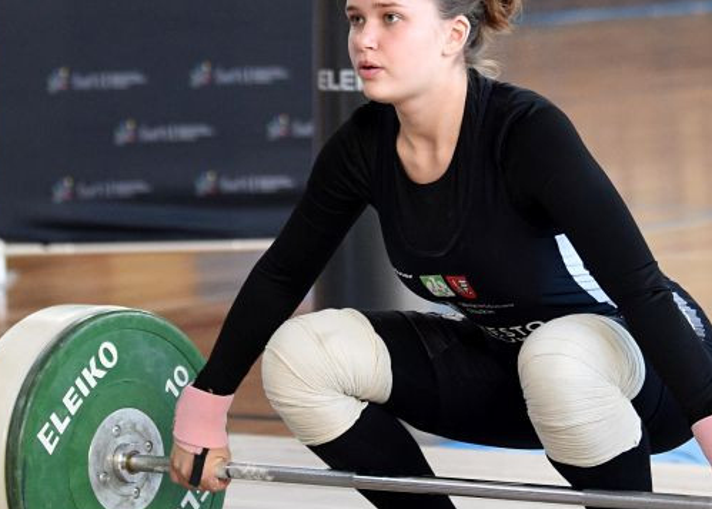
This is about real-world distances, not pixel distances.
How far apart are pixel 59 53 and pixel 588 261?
4434 mm

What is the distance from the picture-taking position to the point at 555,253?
4464 millimetres

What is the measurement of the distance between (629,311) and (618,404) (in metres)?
0.18

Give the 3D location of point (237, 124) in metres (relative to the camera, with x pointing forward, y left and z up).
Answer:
(8.59, 0.25, 0.28)

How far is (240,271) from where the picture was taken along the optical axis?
9280 millimetres

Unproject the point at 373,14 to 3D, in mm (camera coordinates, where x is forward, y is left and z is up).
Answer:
(4414, -19, 265)

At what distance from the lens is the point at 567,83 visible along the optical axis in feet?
49.3

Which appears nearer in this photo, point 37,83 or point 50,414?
point 50,414

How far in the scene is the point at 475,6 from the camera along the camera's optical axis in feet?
14.7

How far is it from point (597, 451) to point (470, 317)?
0.31 m

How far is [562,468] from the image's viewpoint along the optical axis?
444cm

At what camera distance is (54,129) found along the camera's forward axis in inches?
340

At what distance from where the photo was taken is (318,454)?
15.2ft

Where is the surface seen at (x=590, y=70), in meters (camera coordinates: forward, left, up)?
(15.76, -0.92, 0.73)

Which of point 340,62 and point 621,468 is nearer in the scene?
point 621,468

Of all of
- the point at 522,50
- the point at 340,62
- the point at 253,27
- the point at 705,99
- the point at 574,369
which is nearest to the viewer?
the point at 574,369

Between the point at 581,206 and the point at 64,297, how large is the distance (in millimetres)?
4703

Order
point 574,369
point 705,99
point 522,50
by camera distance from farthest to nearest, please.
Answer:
point 522,50 > point 705,99 > point 574,369

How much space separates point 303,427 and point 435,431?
181mm

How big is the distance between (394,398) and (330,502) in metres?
1.29

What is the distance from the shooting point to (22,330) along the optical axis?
4753 millimetres

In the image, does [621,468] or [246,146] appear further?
[246,146]

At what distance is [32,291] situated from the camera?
29.5 ft
